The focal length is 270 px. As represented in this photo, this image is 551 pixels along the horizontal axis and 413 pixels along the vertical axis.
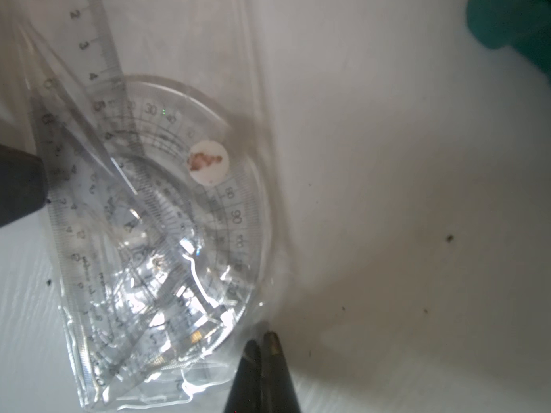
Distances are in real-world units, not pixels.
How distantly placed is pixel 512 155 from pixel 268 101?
75 millimetres

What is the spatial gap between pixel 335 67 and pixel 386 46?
1.6 centimetres

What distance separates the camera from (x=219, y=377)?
4.00 inches

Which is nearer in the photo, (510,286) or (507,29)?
(507,29)

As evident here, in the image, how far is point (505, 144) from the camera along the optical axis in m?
0.085

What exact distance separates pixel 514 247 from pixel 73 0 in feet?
0.531

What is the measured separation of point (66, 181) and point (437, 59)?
5.04 inches

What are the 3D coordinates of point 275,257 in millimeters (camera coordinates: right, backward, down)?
(0, -94, 17)

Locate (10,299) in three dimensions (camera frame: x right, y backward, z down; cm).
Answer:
(-10.7, -10.0, 3.5)

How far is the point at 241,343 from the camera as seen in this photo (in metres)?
0.099

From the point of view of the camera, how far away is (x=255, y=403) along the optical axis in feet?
0.220

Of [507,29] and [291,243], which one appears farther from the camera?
[291,243]

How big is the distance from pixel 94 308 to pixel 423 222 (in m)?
0.122

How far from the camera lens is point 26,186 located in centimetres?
8.1

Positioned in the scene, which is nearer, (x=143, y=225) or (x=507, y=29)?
(x=507, y=29)

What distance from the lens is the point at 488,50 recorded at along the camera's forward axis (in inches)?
3.17

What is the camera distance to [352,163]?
8.8 centimetres

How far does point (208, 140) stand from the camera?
88 mm

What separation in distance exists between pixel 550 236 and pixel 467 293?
0.093 feet

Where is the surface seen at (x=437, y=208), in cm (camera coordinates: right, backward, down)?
(5.1, -8.8, 0.0)

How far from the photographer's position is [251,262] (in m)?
0.094
